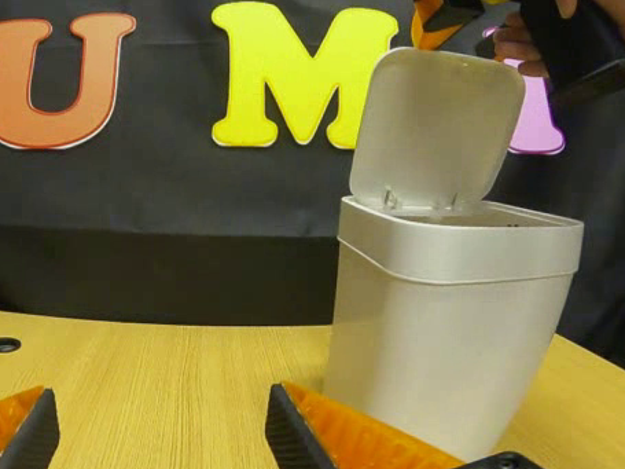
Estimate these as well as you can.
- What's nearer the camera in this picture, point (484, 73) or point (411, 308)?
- Point (411, 308) is nearer.
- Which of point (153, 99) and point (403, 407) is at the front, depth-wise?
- Point (403, 407) is nearer the lens.
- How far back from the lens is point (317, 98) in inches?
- 27.5 inches or so.
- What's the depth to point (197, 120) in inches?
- Looks like 25.6 inches.
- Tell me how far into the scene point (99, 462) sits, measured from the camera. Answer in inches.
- I'd say 12.6 inches.
